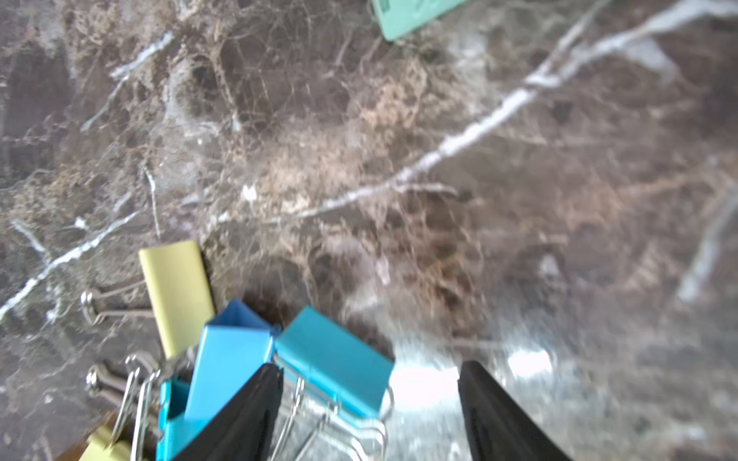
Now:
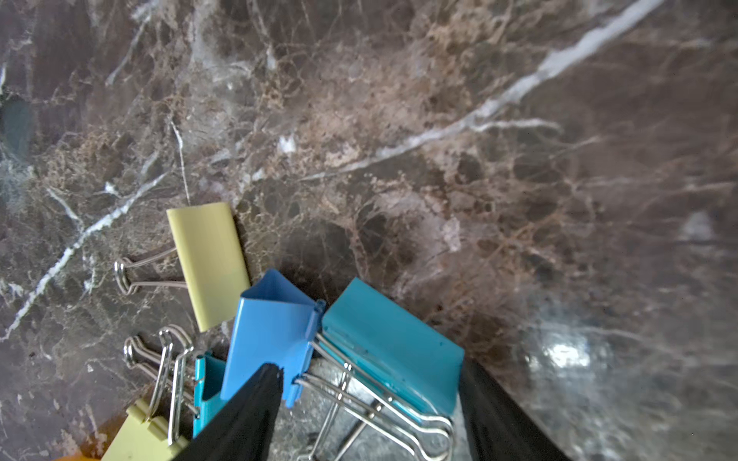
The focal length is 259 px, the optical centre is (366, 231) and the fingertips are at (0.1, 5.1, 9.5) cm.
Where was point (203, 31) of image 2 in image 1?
[176, 94]
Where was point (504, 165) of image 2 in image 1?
[418, 217]
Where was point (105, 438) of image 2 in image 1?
out of view
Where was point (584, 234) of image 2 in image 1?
[477, 271]
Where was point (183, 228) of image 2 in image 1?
[153, 264]
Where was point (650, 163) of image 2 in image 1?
[516, 220]
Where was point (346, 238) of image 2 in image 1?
[299, 273]
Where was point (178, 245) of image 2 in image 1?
[148, 279]
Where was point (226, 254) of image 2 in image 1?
[193, 286]
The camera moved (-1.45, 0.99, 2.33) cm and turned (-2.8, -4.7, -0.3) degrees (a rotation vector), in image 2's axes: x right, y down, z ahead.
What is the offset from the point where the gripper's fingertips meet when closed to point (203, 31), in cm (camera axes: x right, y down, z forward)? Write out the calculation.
Same point in image 1: (176, 94)
Lens distortion: small
With the camera's turn undone = (176, 94) rotated by (2.8, 4.7, 0.3) degrees = (203, 85)
Shift in y = 85 − 31 = 54 px
Pixels from centre = 85 − 231 = -146 px
Depth = (focal length × move down − pixels from centre × move ahead) / shift = (259 × 0.99 − (-146) × 2.33) / 54 = (256.41 − (-340.18)) / 54 = 596.59 / 54 = 11.0 cm
Right of the camera ≈ -7.0 cm
Down from the camera ≈ -7.9 cm
From the fingertips = (right, down, depth) − fingertips = (-7.0, -7.9, 11.0) − (0.1, 5.1, 9.5) = (-7.1, -13.0, 1.5) cm
Between the fingers? no
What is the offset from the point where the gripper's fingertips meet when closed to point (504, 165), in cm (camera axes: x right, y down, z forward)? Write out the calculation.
Same point in image 1: (418, 217)
Lens distortion: small
With the camera's turn undone = (418, 217) rotated by (2.8, 4.7, 0.3) degrees = (441, 204)
Shift in x = 441 − 504 = -63 px
Pixels from centre = 441 − 366 = 75 px
Depth = (focal length × move right − pixels from centre × move ahead) / shift = (259 × (-1.45) − 75 × 2.33) / (-63) = (-375.55 − 174.75) / (-63) = -550.3 / (-63) = 8.7 cm
Right of the camera = (x − centre x) × depth / focal length = (504 − 366) × 8.7 / 259 = 4.6 cm
Down from the camera = (y − centre y) × depth / focal length = (165 − 231) × 8.7 / 259 = -2.2 cm
From the fingertips = (right, down, depth) − fingertips = (4.6, -2.2, 8.7) − (0.1, 5.1, 9.5) = (4.5, -7.3, -0.8) cm
Between the fingers? no
